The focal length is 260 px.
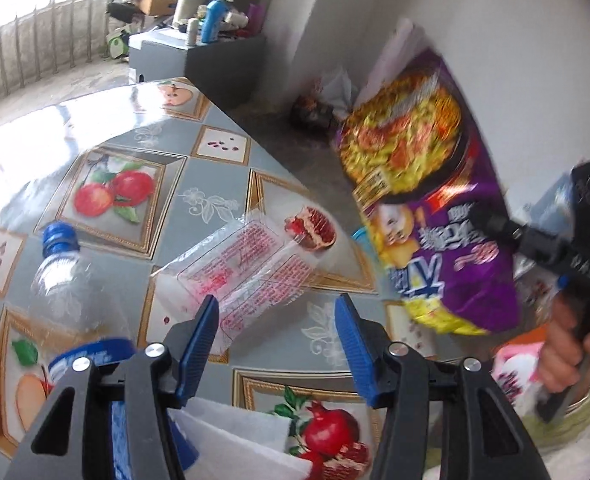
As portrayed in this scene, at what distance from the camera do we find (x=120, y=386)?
58 mm

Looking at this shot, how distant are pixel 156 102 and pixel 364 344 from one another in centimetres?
38.7

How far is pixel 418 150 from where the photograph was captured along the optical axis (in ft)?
0.563

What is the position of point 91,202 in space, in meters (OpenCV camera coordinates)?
(-0.191, -0.035, 0.192)

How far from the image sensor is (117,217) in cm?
19.5

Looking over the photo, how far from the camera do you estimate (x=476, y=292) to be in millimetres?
152

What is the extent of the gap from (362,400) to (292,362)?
0.225ft

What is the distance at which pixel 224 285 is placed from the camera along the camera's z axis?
0.200 metres

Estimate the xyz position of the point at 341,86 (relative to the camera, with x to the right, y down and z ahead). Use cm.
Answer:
(28.1, -88.5, 132.3)

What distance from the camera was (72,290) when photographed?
146 millimetres

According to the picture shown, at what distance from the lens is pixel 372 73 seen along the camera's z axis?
1.229m

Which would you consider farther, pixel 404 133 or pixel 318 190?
pixel 318 190

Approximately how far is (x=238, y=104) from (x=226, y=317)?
1314 mm

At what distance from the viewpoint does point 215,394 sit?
0.151m

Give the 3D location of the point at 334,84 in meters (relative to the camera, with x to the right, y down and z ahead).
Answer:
(0.235, -0.882, 1.299)

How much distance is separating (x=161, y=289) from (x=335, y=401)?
0.160m

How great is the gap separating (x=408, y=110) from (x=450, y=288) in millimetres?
134

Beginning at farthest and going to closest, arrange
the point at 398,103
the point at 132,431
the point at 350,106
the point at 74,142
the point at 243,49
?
1. the point at 350,106
2. the point at 243,49
3. the point at 74,142
4. the point at 398,103
5. the point at 132,431

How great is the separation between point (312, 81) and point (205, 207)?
137.6 cm

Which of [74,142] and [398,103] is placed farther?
[74,142]

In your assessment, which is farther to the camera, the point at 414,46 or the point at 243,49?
the point at 414,46

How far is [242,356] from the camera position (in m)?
0.174

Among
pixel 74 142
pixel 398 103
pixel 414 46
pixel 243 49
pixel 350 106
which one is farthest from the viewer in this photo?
pixel 350 106
